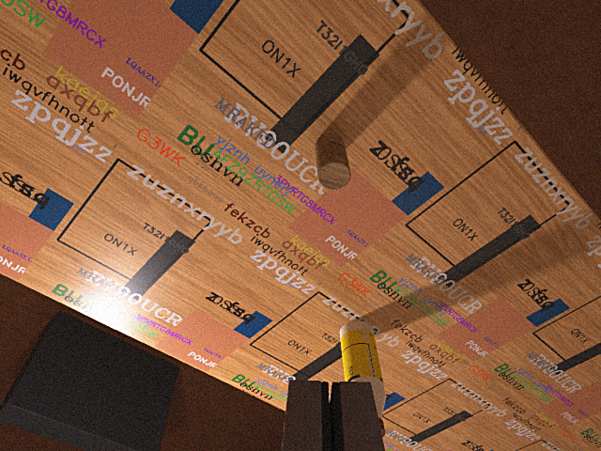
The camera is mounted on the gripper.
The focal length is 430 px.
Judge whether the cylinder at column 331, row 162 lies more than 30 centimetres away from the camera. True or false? True.
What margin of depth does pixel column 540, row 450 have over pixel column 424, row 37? 44.7 centimetres.
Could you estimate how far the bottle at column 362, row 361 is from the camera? 54.8 centimetres.
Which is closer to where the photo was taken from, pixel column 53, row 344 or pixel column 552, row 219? Pixel column 552, row 219.
